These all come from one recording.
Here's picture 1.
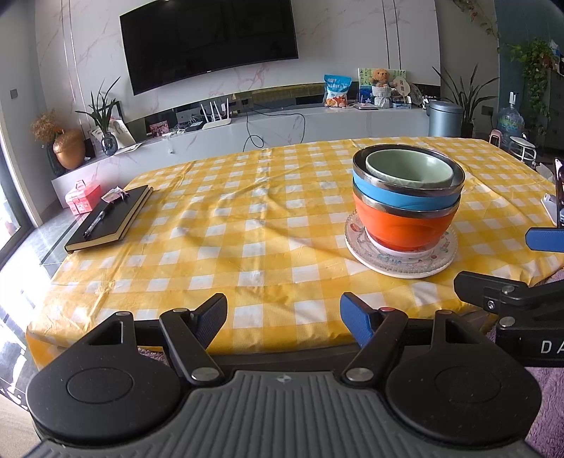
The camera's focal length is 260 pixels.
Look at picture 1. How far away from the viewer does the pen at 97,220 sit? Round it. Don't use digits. Forty-three centimetres.
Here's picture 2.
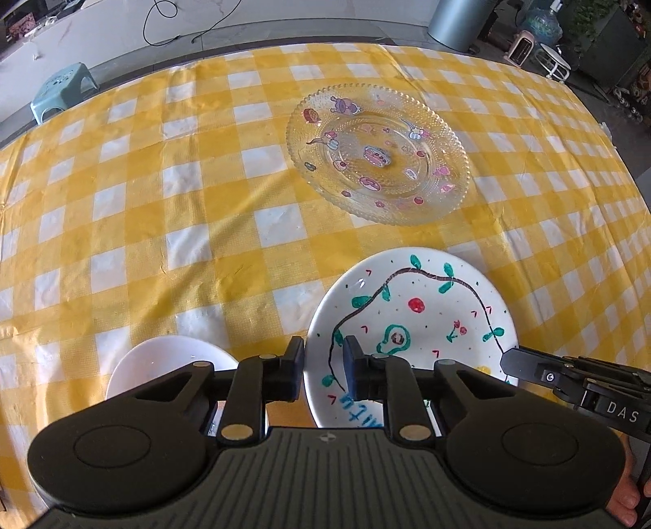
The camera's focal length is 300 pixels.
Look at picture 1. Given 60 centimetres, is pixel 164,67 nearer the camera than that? No.
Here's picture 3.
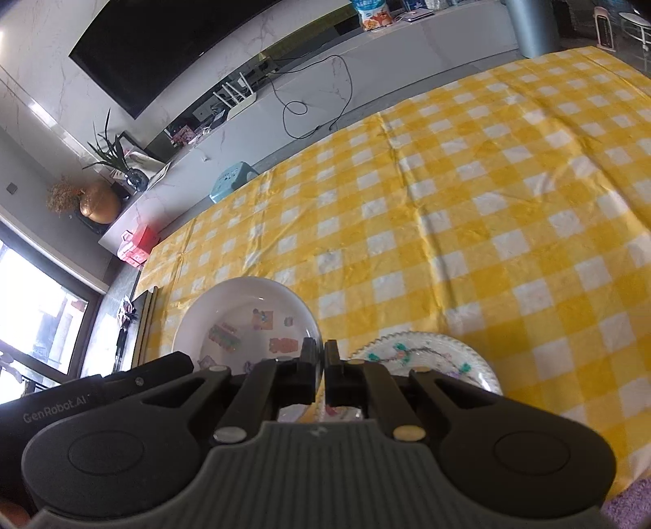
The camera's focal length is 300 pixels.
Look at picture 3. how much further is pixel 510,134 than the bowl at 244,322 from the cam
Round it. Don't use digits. Thirteen centimetres.
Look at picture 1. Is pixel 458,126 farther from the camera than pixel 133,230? Yes.
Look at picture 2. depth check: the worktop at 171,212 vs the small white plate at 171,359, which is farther The worktop.
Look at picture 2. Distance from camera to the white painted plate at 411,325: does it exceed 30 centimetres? No.
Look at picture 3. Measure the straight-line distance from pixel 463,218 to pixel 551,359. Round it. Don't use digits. Sixteen centimetres.
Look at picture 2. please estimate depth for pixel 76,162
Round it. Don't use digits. Nineteen centimetres.
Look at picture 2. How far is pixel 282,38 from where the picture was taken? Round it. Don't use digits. Ninety-one centimetres.
